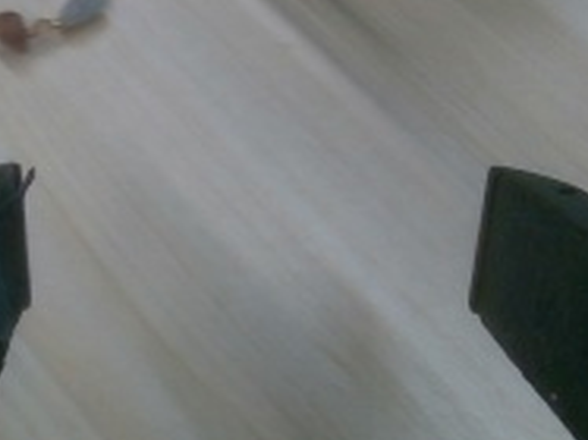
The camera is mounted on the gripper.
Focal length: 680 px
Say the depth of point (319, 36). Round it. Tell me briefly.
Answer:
Along the camera's viewing axis, point (319, 36) is 6 in out.
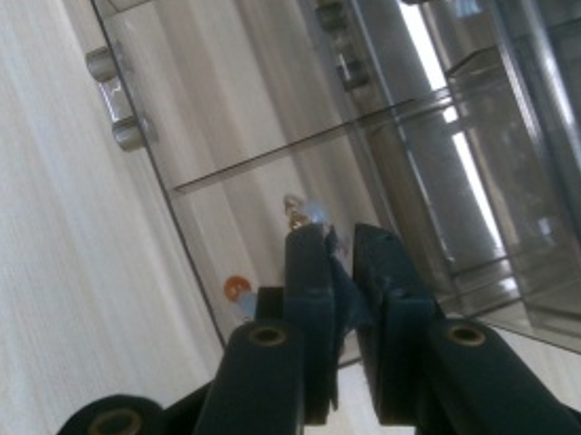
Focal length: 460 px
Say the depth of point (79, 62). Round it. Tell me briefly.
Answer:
Along the camera's viewing axis, point (79, 62) is 8 in out.
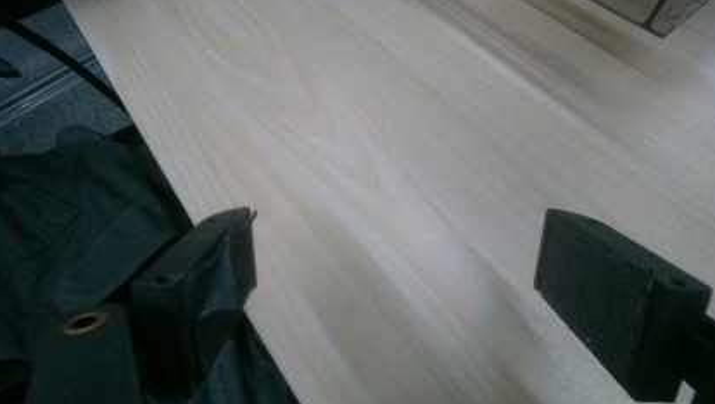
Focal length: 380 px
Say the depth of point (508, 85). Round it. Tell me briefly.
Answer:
Along the camera's viewing axis, point (508, 85) is 6 in out.
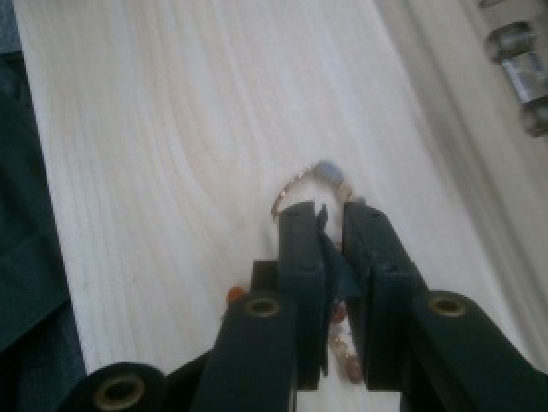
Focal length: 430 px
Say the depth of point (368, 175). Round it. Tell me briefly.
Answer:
Along the camera's viewing axis, point (368, 175) is 6 in out.
